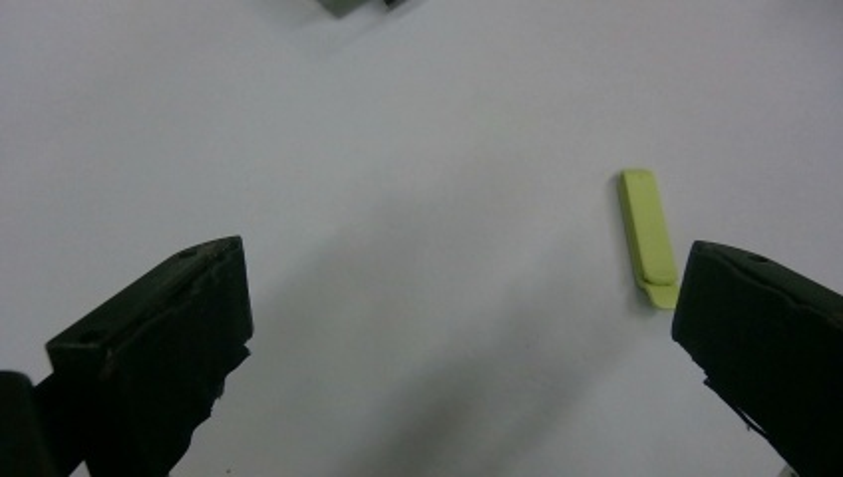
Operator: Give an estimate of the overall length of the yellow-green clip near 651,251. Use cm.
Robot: 6.3
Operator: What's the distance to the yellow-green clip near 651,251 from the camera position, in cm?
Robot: 17.9
